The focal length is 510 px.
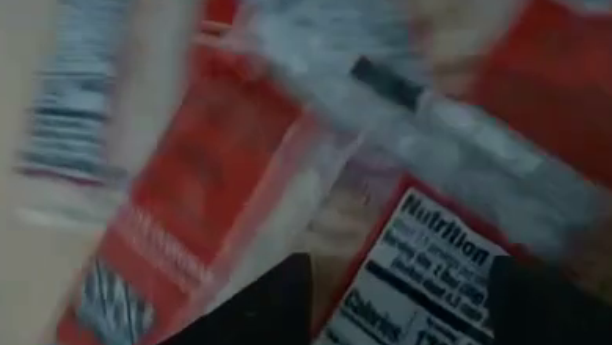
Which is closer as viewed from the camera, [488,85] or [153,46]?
[488,85]

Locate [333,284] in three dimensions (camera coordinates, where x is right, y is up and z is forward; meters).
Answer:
(0.006, -0.025, 0.110)

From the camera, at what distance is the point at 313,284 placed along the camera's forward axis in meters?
0.112

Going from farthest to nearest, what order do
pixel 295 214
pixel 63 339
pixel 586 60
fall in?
pixel 63 339 → pixel 295 214 → pixel 586 60

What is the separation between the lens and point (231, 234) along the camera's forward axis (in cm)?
13.0

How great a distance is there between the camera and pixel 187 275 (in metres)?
0.134

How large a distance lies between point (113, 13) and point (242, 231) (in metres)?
0.081

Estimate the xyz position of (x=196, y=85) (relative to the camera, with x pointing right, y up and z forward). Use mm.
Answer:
(-29, 24, 143)

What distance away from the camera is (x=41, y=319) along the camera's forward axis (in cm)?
15.7

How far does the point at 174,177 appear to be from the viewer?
14.1cm

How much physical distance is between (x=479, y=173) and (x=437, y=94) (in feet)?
0.067

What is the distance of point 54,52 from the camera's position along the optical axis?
0.548 feet

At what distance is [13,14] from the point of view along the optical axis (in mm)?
189

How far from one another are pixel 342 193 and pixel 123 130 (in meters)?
0.071

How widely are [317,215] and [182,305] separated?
0.045 m

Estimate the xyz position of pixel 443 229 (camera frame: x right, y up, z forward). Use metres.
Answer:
(0.029, -0.012, 0.103)

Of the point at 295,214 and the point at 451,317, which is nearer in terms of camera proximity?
the point at 451,317

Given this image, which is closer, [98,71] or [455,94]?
[455,94]

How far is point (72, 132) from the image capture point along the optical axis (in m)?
0.157

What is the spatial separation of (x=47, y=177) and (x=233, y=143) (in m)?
0.065

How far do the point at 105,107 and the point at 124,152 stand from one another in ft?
0.051

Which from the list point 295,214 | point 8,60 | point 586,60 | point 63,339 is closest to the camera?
point 586,60

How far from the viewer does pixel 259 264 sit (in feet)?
0.408
